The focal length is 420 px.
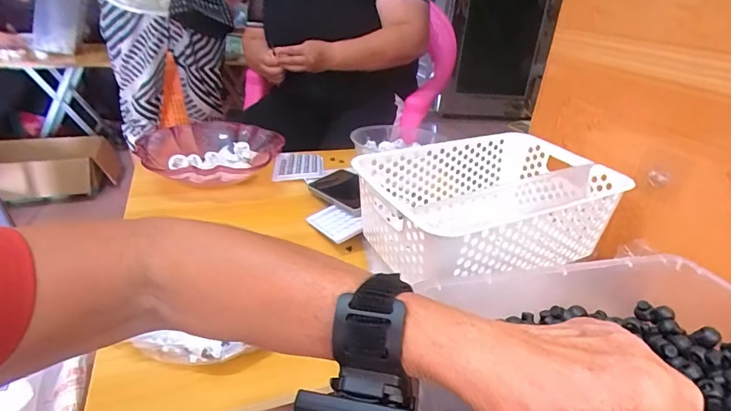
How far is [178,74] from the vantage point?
4.601 ft

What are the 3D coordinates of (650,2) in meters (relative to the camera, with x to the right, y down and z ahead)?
(0.391, -0.278, 0.579)

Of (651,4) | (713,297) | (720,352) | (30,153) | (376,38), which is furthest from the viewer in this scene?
(30,153)

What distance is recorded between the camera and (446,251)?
0.419m

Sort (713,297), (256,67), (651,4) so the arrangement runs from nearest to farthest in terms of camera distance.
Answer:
(713,297)
(651,4)
(256,67)

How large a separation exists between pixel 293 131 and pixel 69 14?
1.233 metres

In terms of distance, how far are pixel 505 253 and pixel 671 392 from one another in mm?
281

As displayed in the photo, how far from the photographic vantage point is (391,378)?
0.218 meters

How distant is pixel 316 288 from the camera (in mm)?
225

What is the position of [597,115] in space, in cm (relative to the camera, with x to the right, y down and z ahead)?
(32.9, -12.7, 59.9)

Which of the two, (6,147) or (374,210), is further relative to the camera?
(6,147)

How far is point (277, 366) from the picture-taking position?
0.411m

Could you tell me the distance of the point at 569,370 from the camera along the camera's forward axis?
0.188 meters

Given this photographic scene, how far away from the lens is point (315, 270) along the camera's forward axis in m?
0.234

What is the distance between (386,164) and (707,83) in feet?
1.244

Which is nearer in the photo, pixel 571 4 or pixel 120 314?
pixel 120 314

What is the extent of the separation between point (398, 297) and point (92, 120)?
230.6 centimetres

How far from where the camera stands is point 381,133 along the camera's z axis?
1.036 meters

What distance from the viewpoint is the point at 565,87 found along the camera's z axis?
0.609 meters

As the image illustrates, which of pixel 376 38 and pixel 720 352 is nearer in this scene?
pixel 720 352

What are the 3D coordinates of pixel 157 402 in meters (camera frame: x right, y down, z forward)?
(-0.183, 0.173, 0.371)

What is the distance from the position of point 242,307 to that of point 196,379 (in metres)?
0.220

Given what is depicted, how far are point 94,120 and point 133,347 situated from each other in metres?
2.020
